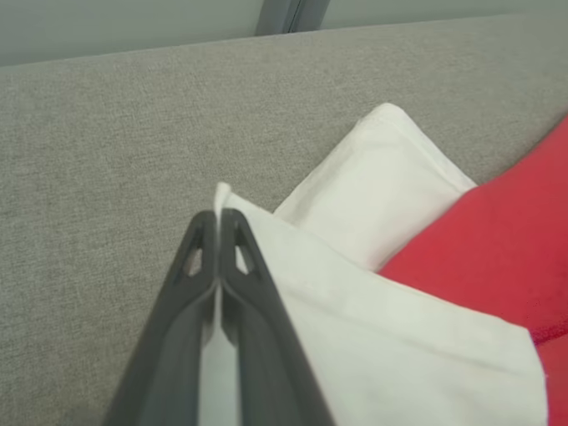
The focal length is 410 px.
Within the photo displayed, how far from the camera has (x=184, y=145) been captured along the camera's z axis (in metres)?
0.218

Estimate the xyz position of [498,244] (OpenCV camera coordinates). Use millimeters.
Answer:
(100, 15, 215)

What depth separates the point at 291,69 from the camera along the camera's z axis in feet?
0.914

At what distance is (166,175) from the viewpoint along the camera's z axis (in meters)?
0.205

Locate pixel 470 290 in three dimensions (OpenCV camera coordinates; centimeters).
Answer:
(8.1, 3.4, 20.0)

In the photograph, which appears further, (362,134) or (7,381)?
(362,134)

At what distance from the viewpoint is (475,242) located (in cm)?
21.2

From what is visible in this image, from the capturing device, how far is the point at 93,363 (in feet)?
0.508

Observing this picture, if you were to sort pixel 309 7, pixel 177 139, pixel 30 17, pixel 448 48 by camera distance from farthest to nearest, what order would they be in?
pixel 309 7 > pixel 30 17 > pixel 448 48 > pixel 177 139

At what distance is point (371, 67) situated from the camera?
0.988 feet

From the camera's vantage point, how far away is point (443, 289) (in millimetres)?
195

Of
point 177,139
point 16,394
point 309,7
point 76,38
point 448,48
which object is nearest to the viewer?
point 16,394

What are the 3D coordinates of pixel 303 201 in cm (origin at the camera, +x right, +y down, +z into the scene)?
(0.9, -0.6, 20.8)

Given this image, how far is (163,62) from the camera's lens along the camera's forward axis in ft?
0.832

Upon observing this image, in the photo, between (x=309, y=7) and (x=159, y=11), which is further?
(x=309, y=7)

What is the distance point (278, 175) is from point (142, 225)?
0.078m

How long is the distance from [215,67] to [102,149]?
99 millimetres

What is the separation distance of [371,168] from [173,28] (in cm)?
45.9

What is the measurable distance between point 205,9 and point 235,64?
345 millimetres

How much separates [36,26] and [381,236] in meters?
0.499

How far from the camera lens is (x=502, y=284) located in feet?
0.684

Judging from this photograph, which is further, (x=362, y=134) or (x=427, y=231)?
(x=362, y=134)

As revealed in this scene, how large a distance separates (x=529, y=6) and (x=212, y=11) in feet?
2.118
